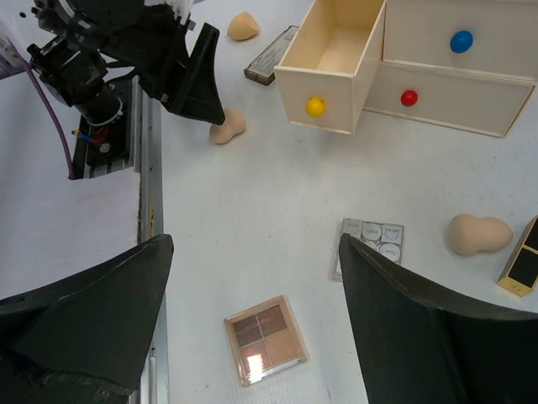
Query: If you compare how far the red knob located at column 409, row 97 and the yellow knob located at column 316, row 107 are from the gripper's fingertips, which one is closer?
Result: The yellow knob
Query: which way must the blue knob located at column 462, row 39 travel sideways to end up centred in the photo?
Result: Left
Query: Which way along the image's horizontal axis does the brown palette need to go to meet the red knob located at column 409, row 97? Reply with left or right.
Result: Right
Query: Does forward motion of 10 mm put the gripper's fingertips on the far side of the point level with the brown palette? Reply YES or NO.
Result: NO
